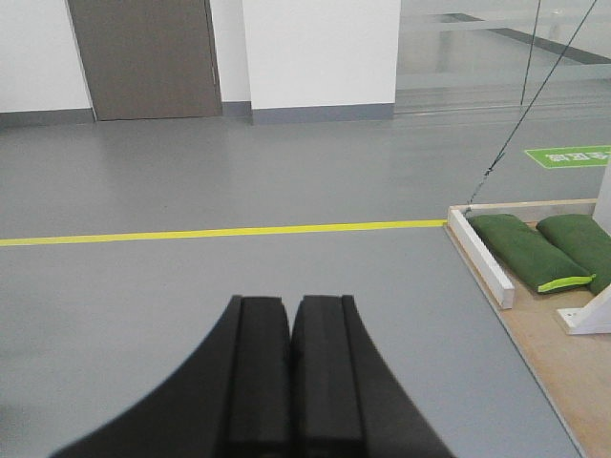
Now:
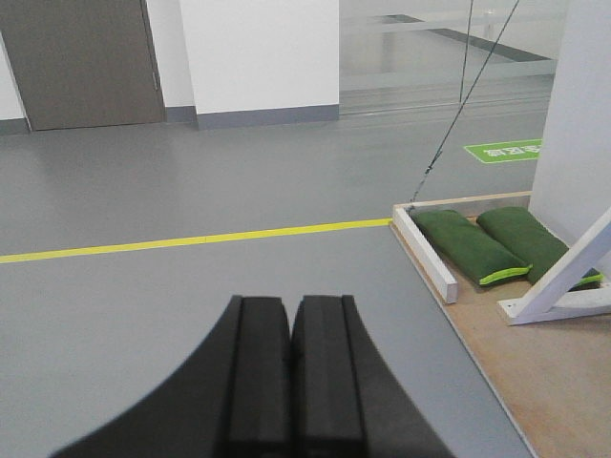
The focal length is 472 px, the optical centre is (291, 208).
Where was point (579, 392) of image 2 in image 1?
out of view
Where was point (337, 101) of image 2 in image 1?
[392, 100]
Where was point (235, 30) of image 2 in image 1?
[294, 27]
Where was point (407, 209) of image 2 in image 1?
[463, 211]
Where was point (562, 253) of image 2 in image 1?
out of view
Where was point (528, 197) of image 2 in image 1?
[593, 204]
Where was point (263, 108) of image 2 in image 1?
[318, 105]
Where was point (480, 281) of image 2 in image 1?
[539, 289]
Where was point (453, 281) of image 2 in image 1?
[510, 287]
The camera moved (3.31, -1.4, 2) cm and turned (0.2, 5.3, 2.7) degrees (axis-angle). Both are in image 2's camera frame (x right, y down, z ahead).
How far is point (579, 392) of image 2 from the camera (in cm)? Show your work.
Same point in image 1: out of view, so can't triangulate
Depth ≈ 112.9 cm
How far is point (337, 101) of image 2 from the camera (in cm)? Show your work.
Same point in image 1: (392, 100)
Lens distortion: small
Without the rotation = (392, 100) rotated by (-0.2, -5.3, -2.7) degrees = (342, 100)
Disparity in x = 342 - 337 = 5 px, too small to triangulate
Depth ≈ 311.0 cm
